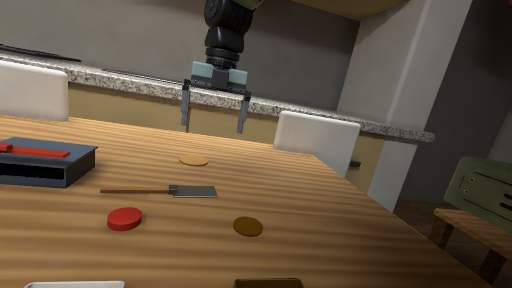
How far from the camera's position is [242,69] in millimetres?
2060

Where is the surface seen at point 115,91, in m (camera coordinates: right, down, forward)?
(-0.758, -0.283, 1.203)

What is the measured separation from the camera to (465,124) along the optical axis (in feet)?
9.038

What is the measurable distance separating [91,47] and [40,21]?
1.170 feet

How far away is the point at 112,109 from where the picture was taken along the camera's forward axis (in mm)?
1218

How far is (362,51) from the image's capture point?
1956 mm

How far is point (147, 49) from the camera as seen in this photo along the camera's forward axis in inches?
73.51

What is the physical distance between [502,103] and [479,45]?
880mm

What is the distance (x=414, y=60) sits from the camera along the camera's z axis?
1495 millimetres

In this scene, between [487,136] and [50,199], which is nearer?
[50,199]

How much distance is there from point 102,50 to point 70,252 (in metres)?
2.012

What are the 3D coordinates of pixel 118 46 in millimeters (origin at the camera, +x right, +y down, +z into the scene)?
(-1123, -797, 1821)

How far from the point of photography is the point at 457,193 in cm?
21.6

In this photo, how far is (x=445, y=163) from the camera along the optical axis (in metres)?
2.865

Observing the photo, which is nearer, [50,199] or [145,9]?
[50,199]

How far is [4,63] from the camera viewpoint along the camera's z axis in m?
0.783

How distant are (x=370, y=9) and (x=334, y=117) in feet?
3.474

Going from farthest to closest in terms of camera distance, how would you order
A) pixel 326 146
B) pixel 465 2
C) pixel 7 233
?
1. pixel 465 2
2. pixel 326 146
3. pixel 7 233

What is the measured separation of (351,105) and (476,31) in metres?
1.828

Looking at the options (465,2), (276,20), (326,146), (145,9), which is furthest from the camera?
(276,20)

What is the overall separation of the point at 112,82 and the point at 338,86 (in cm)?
197.6

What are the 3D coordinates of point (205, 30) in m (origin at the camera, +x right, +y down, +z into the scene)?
(-0.433, -0.974, 1.913)

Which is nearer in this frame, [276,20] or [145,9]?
[145,9]
